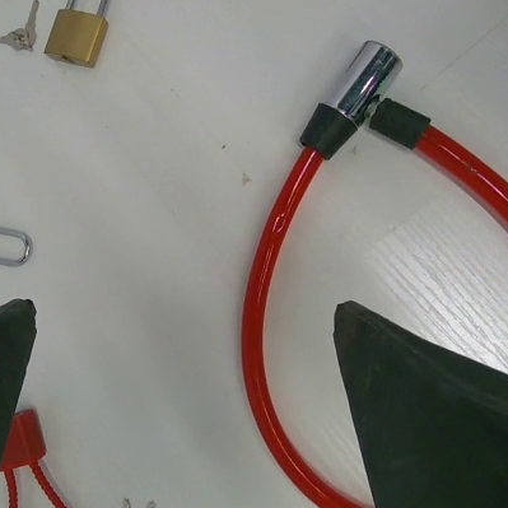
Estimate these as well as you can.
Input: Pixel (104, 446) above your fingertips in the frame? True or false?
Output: False.
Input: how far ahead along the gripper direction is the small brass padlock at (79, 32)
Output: 23.0 centimetres from the fingertips.
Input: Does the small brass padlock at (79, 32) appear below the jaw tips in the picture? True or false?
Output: False.
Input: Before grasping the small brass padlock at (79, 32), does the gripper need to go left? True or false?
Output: true
